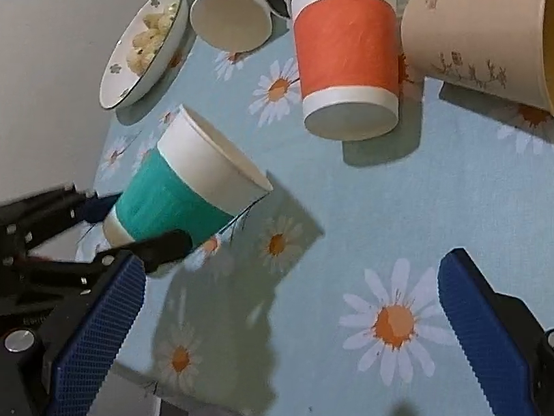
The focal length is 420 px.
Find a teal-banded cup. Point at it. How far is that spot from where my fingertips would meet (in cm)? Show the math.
Where the fingertips would meet: at (291, 262), depth: about 12.9 cm
Teal-banded cup: at (196, 181), depth: about 21.8 cm
Ahead = object depth - fingertip depth = 21.8 - 12.9 = 8.9 cm
Right of the fingertips: about -5.0 cm
Down from the fingertips: about -1.8 cm
Total distance = sqrt(ahead^2 + right^2 + down^2) = sqrt(8.9^2 + (-5.0)^2 + (-1.8)^2) = 10.4 cm
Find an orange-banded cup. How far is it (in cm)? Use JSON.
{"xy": [344, 8], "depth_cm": 23.0}
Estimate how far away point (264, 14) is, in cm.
36.1
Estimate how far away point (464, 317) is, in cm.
9.4
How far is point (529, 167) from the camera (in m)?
0.182
